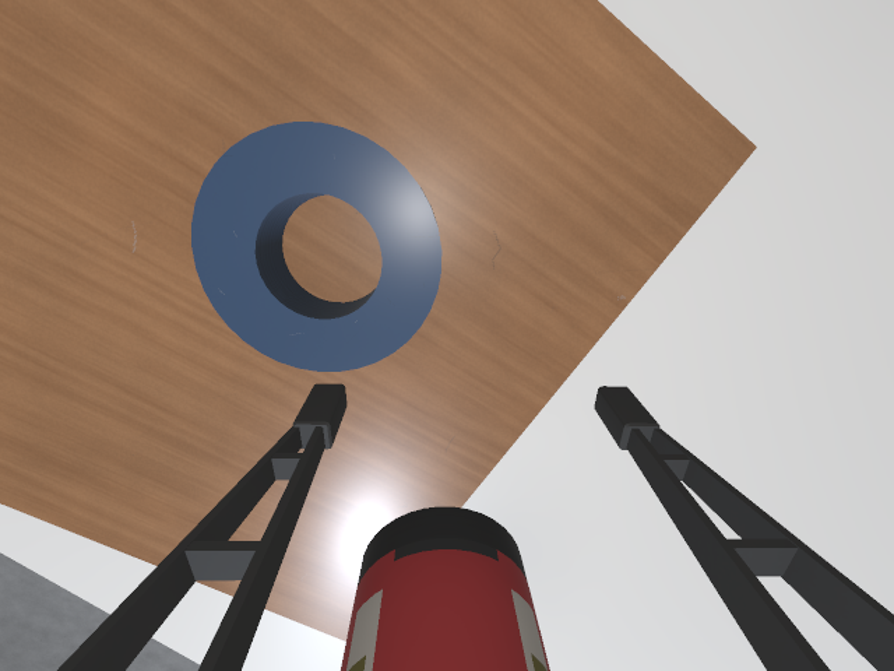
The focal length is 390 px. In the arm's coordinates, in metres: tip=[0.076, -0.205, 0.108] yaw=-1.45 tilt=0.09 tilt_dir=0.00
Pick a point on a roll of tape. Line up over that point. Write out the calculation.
Roll of tape: pixel (260, 271)
Spot straight below the gripper: (463, 355)
Gap right in the image ~ -0.056 m
Gap up in the image ~ 0.030 m
Image right, in the arm's axes = (cos(yaw), sin(yaw)) = (cos(-1.45), sin(-1.45)) = (0.121, -0.993)
Image up, in the arm's axes = (-sin(yaw), cos(yaw)) = (0.993, 0.121)
Move = gap right * image right + gap up * image up = -0.056 * (0.121, -0.993) + 0.030 * (0.993, 0.121) = (0.023, 0.059) m
Target = tip + move = (0.076, -0.205) + (0.023, 0.059) = (0.099, -0.146) m
Length of the move = sqrt(0.023**2 + 0.059**2) = 0.063 m
Already lined up (within 0.02 m)? 0.063 >= 0.02, so no
